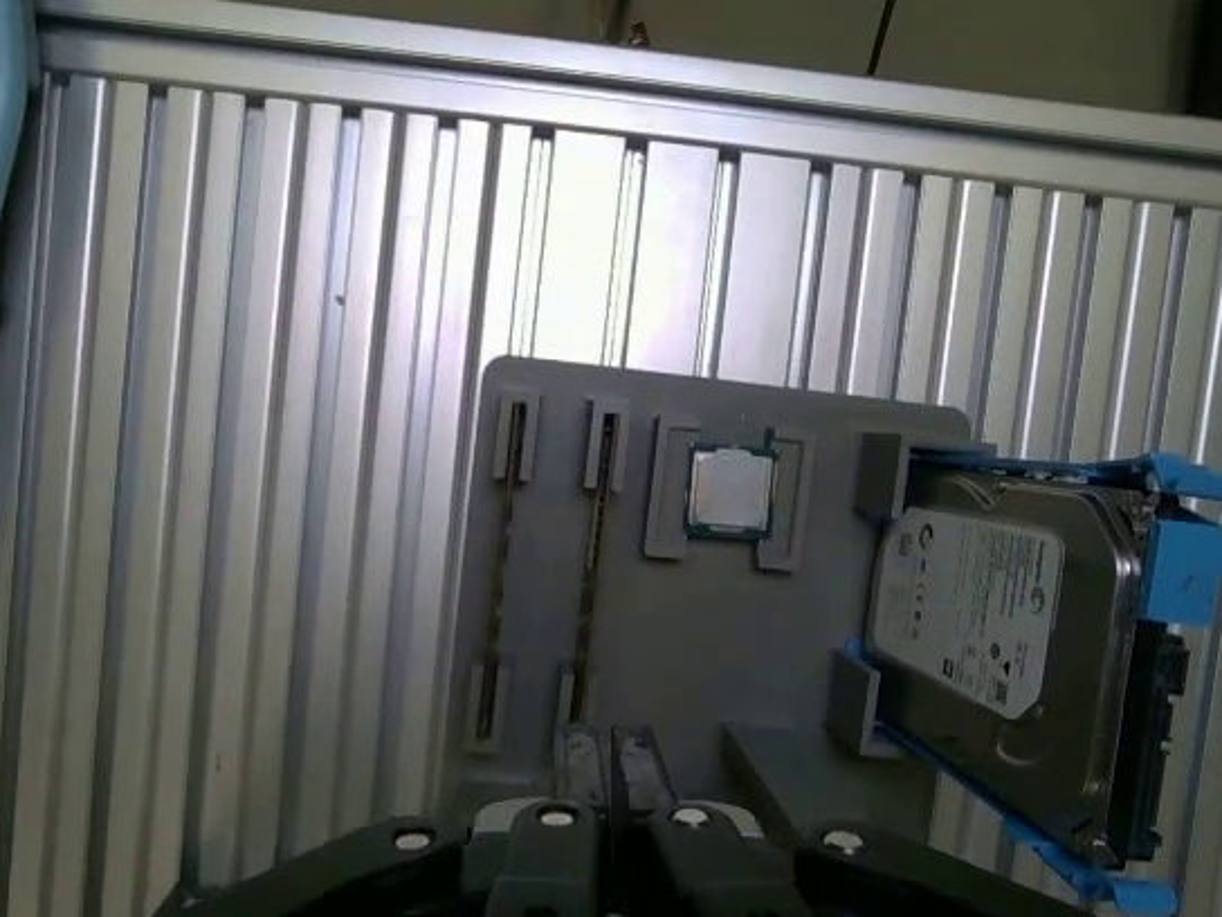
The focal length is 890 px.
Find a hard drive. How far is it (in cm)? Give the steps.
Position in the image: (1036, 682)
Edges: (1003, 806), (1050, 477)
Size in pixels = √((1050 - 1003)² + (806 - 477)²) = 332 px
Physical size ≈ 10.1 cm
Depth = focal length × physical size / size in pixels = 890 × 10.1 / 332 = 27.1 cm
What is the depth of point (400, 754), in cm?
37.7
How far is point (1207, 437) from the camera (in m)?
0.382
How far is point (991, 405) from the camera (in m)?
0.378
